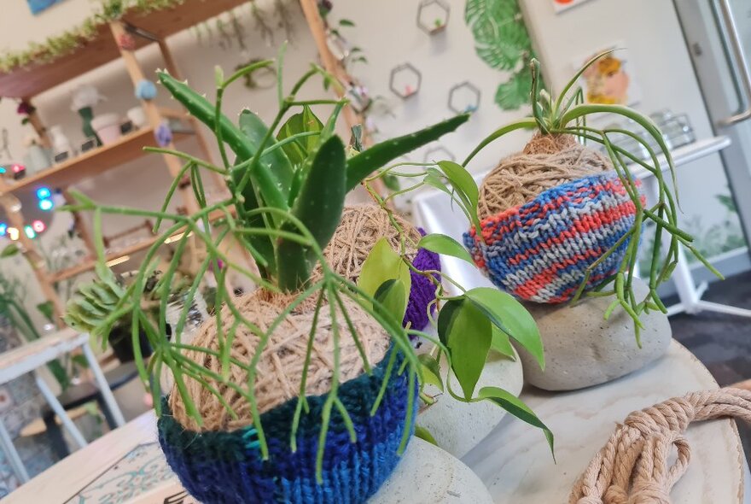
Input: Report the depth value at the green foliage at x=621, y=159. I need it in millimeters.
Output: 433 millimeters
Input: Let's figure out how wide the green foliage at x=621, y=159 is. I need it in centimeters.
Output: 18.7 centimeters
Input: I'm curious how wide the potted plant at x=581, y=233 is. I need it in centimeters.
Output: 14.9 centimeters
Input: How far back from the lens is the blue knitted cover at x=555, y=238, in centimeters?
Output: 47.5 centimeters
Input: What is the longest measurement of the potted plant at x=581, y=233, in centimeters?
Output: 23.1 centimeters
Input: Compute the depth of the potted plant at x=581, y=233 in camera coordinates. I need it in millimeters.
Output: 472 millimeters
